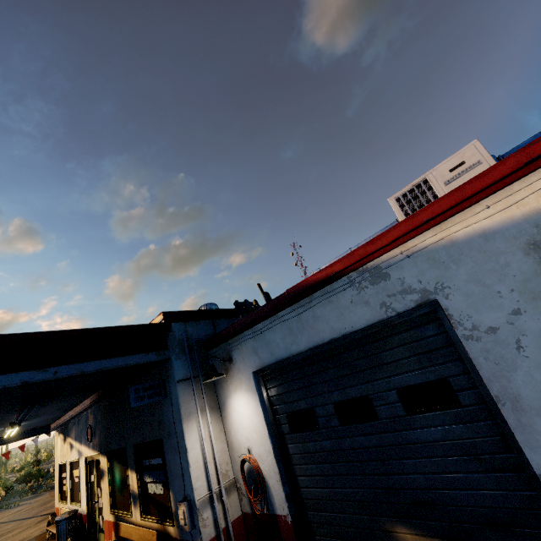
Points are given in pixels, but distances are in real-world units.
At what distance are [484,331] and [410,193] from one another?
2.45m

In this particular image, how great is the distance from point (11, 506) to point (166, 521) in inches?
1105

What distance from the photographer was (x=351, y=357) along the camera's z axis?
4.15m

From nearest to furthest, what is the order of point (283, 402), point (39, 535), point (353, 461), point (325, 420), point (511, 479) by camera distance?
point (511, 479) → point (353, 461) → point (325, 420) → point (283, 402) → point (39, 535)

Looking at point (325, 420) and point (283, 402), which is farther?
point (283, 402)

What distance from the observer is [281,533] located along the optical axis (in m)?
4.64

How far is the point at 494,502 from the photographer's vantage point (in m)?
2.92

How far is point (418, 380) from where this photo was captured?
350 centimetres

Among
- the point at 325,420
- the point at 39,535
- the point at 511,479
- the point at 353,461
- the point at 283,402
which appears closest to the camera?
the point at 511,479

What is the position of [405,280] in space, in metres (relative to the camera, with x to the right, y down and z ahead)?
(1.76, 0.13, 3.53)

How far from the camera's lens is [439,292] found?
3.26 metres

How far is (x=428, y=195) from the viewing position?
167 inches

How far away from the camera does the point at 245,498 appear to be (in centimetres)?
530

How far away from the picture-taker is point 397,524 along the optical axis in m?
3.56

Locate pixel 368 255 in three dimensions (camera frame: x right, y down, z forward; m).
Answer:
(1.38, -0.21, 3.82)

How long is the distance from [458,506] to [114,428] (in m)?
8.54

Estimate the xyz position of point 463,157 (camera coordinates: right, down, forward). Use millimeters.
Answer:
(2826, -1651, 3957)

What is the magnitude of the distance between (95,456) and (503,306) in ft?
39.7

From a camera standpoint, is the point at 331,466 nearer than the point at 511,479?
No

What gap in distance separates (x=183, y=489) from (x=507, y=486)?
16.9 ft

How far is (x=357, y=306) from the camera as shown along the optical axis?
3.96 meters

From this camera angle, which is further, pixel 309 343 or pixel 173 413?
pixel 173 413

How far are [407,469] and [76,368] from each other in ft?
17.6
